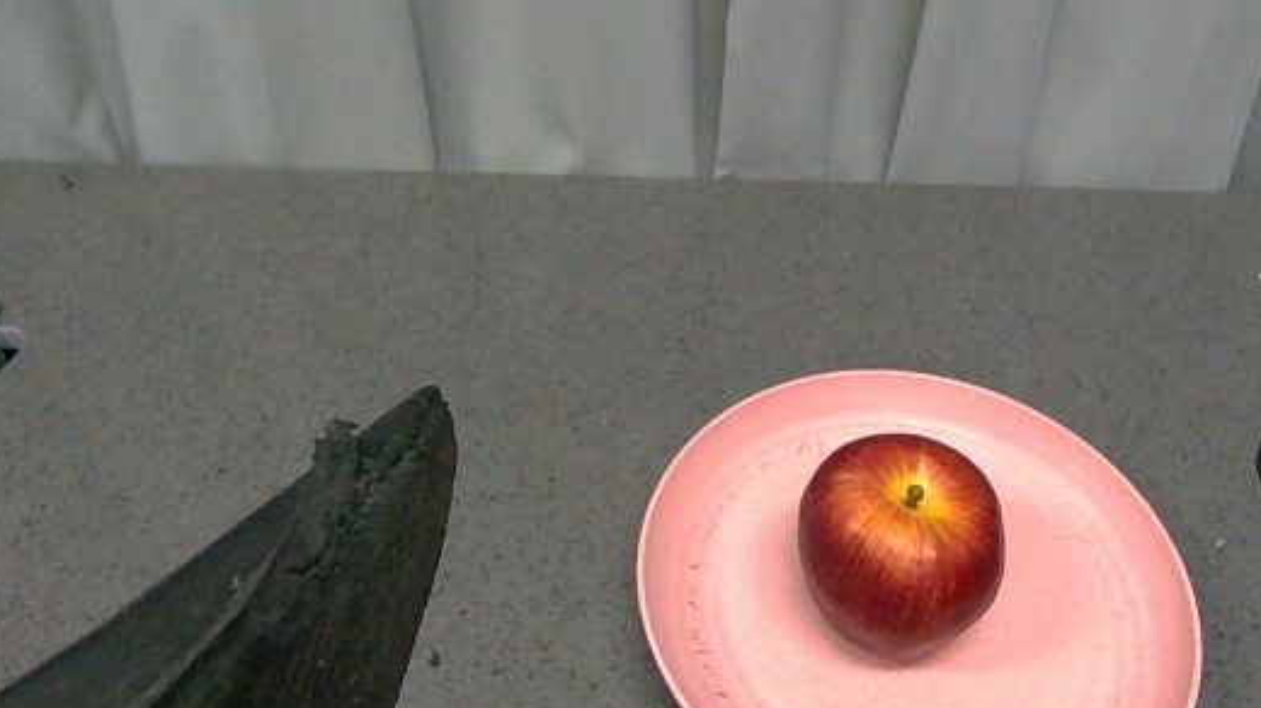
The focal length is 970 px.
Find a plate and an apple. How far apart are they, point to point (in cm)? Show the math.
Plate: pixel (1056, 706), depth: about 36.6 cm
Apple: pixel (898, 512), depth: about 35.9 cm
Offset in the image plane: about 9.8 cm
Depth offset = 36.6 - 35.9 = 0.7 cm
Straight-line distance = sqrt(offset in the image plane^2 + depth offset^2) = sqrt(9.8^2 + 0.7^2) = 9.8 cm
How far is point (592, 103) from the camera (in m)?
0.669
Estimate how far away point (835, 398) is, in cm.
48.0
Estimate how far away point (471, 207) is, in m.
0.653
